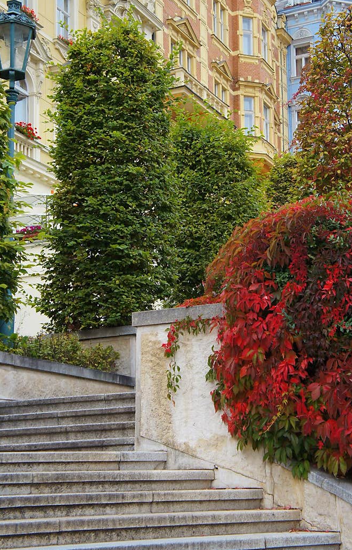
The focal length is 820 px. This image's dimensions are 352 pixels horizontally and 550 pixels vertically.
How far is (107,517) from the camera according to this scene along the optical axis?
5.87 m

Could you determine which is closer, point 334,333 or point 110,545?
point 110,545

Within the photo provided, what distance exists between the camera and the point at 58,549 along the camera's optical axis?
5.25 metres

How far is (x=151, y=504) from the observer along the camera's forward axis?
641 cm

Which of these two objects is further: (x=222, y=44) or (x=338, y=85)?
(x=222, y=44)

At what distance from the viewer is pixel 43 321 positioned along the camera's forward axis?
58.0 ft

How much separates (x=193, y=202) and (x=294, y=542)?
1298 centimetres

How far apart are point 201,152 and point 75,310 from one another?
267 inches

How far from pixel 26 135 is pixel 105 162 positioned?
862 cm

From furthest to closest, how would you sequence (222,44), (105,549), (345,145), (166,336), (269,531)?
(222,44), (345,145), (166,336), (269,531), (105,549)

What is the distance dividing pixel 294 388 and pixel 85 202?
786 centimetres

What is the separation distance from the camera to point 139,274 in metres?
13.4

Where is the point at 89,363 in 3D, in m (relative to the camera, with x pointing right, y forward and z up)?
(-1.30, 12.38, -1.33)

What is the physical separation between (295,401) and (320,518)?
923 mm

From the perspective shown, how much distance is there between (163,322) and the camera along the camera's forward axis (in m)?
7.85

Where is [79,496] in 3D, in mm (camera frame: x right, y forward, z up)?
(-725, 6201, -1666)

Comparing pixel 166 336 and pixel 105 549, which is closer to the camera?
pixel 105 549

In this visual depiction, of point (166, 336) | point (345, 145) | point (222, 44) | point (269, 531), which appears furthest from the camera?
point (222, 44)

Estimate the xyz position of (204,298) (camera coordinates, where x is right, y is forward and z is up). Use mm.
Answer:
(280, 7947, -227)

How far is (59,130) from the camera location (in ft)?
47.2

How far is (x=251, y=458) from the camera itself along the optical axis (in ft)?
23.3

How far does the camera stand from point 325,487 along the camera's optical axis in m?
6.42

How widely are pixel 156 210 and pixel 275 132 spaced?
106 feet
